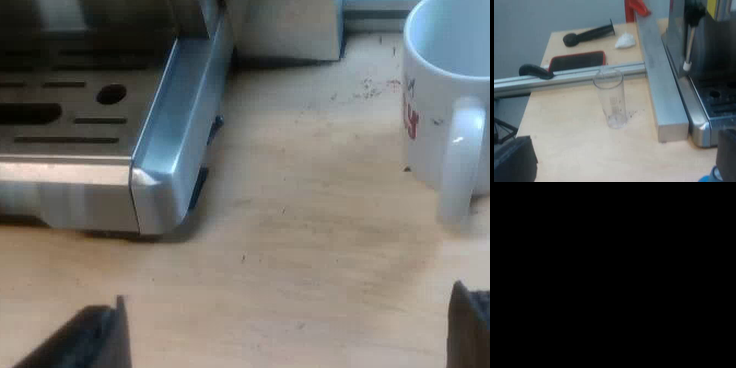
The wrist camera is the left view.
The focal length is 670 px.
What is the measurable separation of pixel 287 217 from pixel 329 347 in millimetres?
93

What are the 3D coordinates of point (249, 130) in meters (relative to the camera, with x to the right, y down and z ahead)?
(0.003, -0.038, 0.468)

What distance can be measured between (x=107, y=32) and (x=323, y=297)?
0.771ft

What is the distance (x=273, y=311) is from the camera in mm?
372

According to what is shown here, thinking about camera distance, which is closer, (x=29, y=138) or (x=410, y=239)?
(x=410, y=239)

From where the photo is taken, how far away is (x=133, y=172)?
383 millimetres

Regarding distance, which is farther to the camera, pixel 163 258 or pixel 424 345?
pixel 163 258

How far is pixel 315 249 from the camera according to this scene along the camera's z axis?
0.394 m

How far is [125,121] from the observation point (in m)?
0.409

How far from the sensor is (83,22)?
0.468 meters

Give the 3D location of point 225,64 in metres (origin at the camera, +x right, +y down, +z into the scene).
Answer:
(-0.013, -0.084, 0.475)

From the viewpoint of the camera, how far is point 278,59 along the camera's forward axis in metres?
0.505

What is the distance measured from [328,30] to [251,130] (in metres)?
0.091

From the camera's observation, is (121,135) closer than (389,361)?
No

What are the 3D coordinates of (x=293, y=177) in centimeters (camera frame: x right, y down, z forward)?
(3.2, -0.5, 43.3)

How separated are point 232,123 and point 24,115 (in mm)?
135

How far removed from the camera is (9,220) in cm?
45.1

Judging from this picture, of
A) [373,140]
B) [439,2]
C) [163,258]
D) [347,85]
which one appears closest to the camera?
[439,2]

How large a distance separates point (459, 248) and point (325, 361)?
10.2cm

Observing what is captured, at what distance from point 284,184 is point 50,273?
0.155 m

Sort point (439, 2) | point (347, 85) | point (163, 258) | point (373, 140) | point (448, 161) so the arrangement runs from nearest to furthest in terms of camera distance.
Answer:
point (448, 161) < point (439, 2) < point (163, 258) < point (373, 140) < point (347, 85)

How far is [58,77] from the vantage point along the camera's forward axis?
0.447 meters

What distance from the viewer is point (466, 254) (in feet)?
1.221
